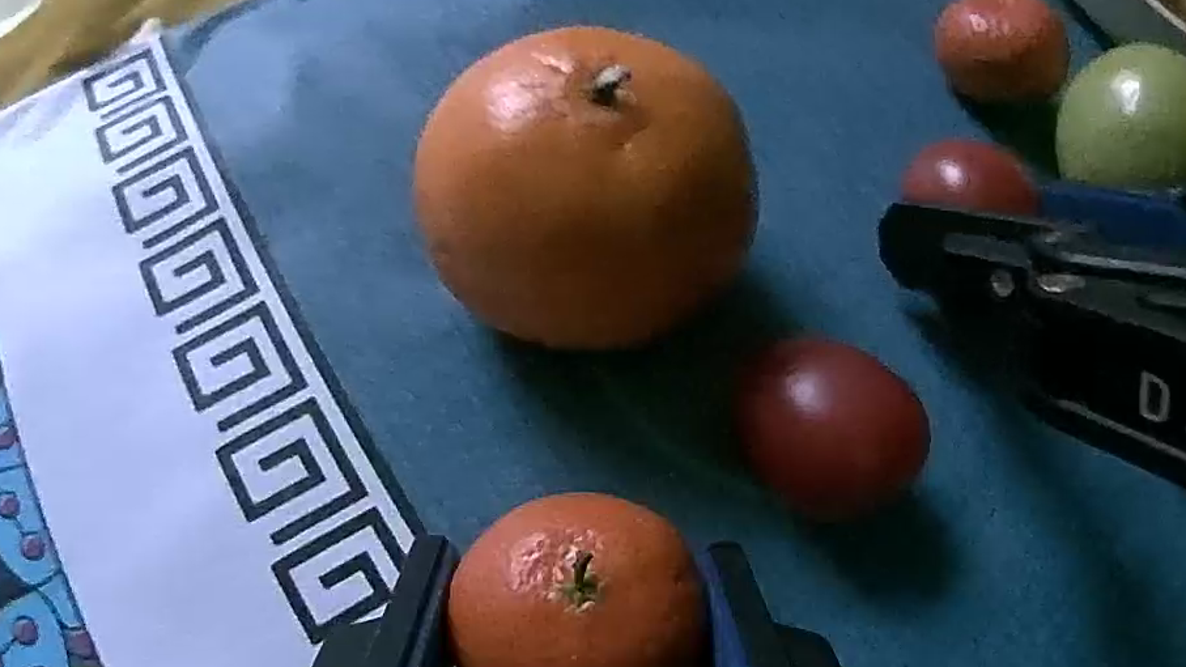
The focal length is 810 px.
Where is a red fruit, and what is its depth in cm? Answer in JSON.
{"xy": [834, 433], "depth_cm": 12.7}
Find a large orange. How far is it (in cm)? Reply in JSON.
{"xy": [581, 185], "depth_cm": 11.9}
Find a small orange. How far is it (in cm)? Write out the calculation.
Position in the image: (573, 604)
Edges: (453, 646), (702, 596)
Apparent span = √((702 - 453)² + (646 - 596)²) = 254 px
Actual span ≈ 3.3 cm
Depth = focal length · actual span / apparent span = 810 · 3.3 / 254 = 10.5 cm
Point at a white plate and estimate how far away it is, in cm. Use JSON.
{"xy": [1125, 13], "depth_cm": 20.5}
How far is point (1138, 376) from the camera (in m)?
0.073
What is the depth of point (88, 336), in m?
0.147
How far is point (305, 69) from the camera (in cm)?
18.6
